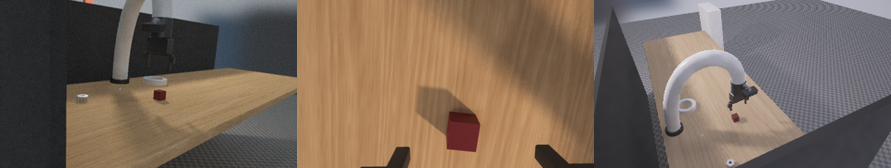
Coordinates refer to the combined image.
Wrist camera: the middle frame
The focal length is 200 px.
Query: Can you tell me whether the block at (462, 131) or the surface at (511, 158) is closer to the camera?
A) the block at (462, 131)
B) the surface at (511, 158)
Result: A
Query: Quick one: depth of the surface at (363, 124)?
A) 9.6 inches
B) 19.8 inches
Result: A
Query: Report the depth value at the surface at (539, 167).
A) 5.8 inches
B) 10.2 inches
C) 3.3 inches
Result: B
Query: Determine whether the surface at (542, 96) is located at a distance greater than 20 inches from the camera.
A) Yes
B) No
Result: B
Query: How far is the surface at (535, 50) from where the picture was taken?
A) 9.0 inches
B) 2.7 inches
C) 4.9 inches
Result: A
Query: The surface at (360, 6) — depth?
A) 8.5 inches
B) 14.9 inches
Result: A
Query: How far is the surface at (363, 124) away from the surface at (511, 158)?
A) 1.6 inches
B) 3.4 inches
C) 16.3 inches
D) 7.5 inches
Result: D
